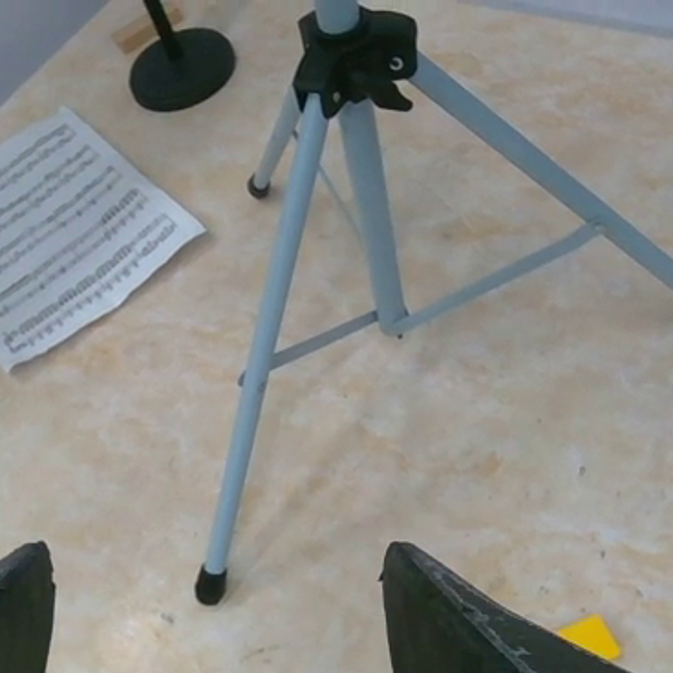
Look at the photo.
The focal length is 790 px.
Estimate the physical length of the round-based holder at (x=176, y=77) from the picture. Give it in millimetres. It's 107 mm long.
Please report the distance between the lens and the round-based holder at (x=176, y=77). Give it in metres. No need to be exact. It's roughly 0.79 m from the lens.
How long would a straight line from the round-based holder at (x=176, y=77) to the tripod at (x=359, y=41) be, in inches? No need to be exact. approx 19 in
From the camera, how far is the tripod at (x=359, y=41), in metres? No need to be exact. Around 0.35 m.
